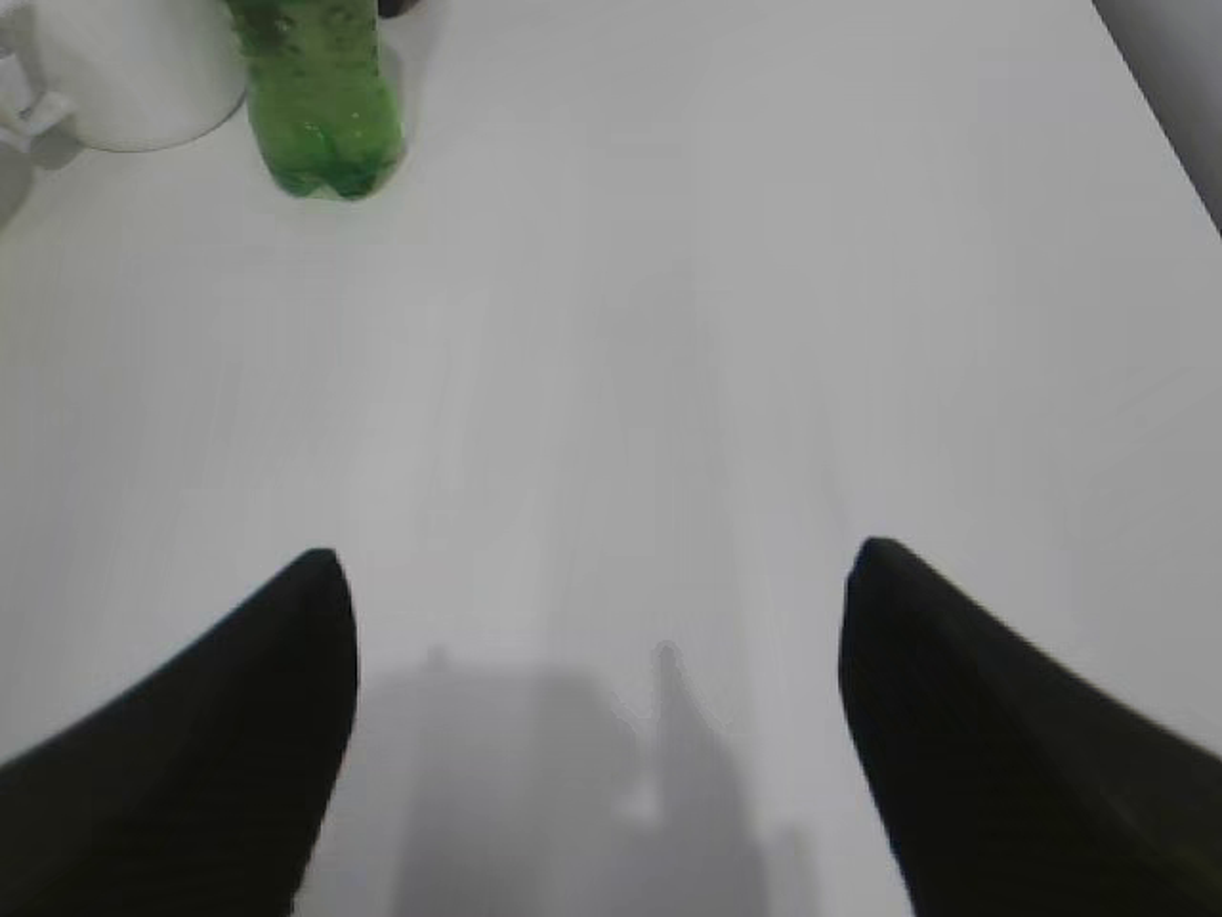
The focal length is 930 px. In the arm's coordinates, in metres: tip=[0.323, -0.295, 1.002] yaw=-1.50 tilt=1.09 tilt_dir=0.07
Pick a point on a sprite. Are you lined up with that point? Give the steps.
Sprite: at (314, 96)
Going straight down, the gripper lands at: (592, 866)
Offset right in the image: about -0.093 m
Offset up in the image: about 0.227 m
Image right, in the arm's axes = (cos(yaw), sin(yaw)) = (cos(-1.50), sin(-1.50)) = (0.071, -0.997)
Image up, in the arm's axes = (-sin(yaw), cos(yaw)) = (0.997, 0.071)
Move = offset right * image right + offset up * image up = -0.093 * (0.071, -0.997) + 0.227 * (0.997, 0.071) = (0.220, 0.109) m
New position = tip + move = (0.323, -0.295) + (0.220, 0.109) = (0.543, -0.186) m
Distance to move = sqrt(0.220^2 + 0.109^2) = 0.246 m
Lined up (within 0.02 m)? 0.246 >= 0.02, so no
